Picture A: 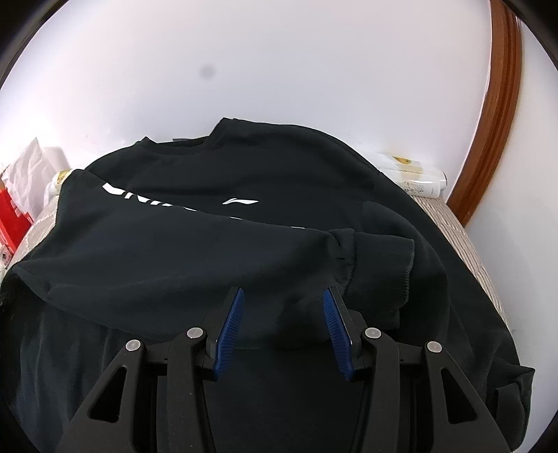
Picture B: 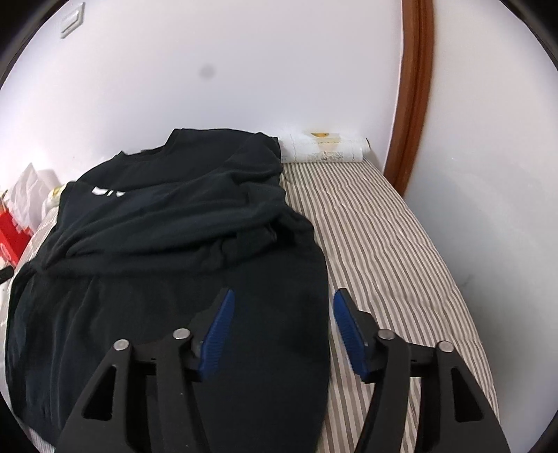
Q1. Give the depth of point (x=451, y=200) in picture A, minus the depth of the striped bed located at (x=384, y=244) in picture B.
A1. 124 mm

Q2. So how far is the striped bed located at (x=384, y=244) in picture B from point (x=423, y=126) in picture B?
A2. 349 mm

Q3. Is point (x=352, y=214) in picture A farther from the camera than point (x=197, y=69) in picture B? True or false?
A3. false

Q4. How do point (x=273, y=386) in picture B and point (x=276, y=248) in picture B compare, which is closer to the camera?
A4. point (x=273, y=386) in picture B

